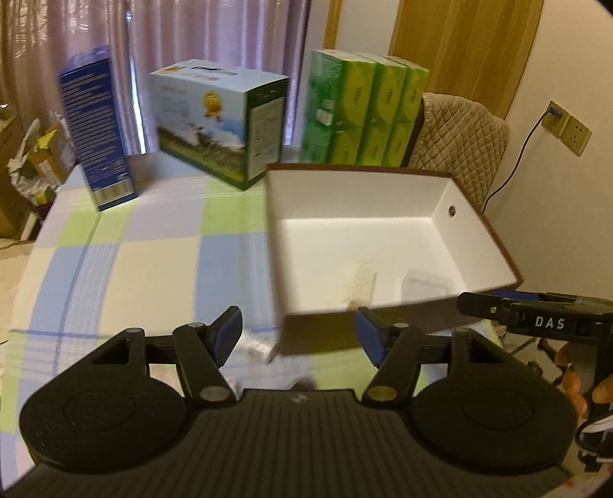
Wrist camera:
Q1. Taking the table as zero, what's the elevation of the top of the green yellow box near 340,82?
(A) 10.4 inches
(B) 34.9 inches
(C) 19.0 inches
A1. A

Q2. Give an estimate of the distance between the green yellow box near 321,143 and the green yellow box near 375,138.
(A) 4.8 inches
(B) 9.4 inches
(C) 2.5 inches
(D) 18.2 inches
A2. A

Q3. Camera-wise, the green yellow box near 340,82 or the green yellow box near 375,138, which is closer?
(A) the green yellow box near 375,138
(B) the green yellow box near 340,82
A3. B

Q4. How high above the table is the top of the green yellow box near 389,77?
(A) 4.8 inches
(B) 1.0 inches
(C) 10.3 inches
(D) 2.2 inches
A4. C

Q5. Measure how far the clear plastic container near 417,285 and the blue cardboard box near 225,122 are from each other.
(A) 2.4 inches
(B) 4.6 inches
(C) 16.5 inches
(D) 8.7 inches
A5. C

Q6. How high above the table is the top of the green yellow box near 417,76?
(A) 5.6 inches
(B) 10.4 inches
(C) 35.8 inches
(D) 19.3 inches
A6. B

